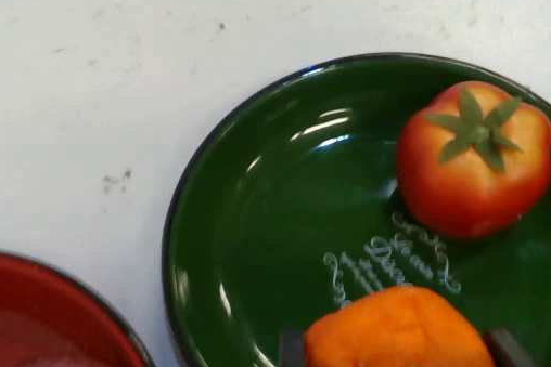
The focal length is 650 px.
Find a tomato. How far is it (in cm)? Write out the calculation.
Pixel: (475, 149)
Endpoints: (406, 125), (539, 198)
Size in the image = sqrt((539 - 406)^2 + (198 - 125)^2) = 152 px
Actual size ≈ 7.0 cm
Distance from the camera = focal length * actual size / size in the image = 650 * 7.0 / 152 = 29.9 cm
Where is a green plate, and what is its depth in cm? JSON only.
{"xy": [290, 223], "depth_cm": 35.8}
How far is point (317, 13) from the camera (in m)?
0.41
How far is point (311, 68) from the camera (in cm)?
35.7
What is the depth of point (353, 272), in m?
0.34
